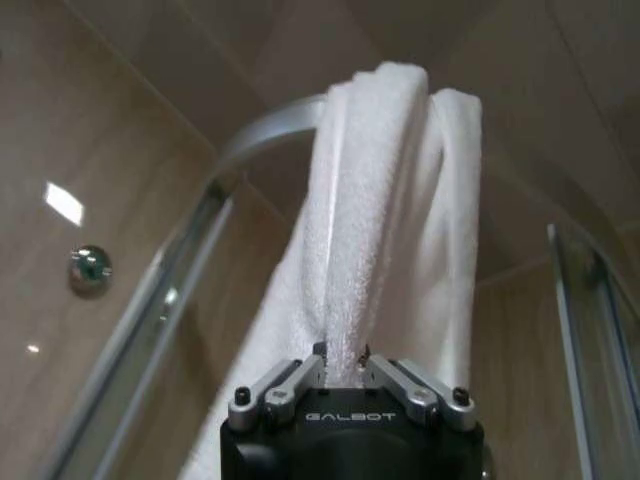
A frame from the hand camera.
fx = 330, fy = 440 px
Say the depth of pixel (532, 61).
Approx. 26.7 in.
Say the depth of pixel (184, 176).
Approx. 40.3 in.
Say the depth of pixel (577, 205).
Approx. 18.0 in.
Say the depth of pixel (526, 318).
Approx. 37.8 in.
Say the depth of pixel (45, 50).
Approx. 34.3 in.
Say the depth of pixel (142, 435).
Approx. 29.6 in.
